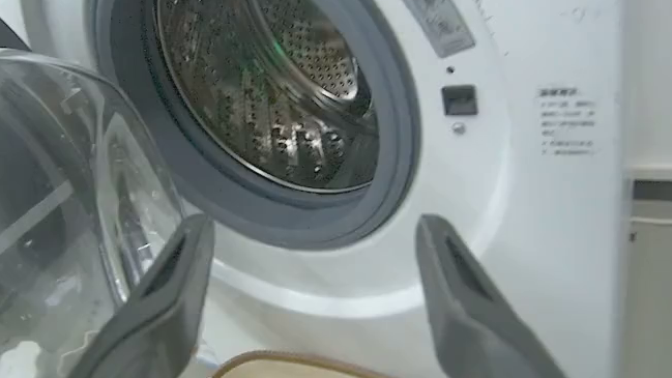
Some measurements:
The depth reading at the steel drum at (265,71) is 28.4 in.
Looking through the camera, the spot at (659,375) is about 25.5 in away.
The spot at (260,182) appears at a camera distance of 23.3 in.
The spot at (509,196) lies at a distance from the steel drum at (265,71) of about 18.2 in.
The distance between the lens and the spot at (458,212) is 15.9 in.
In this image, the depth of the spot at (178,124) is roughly 22.8 in.
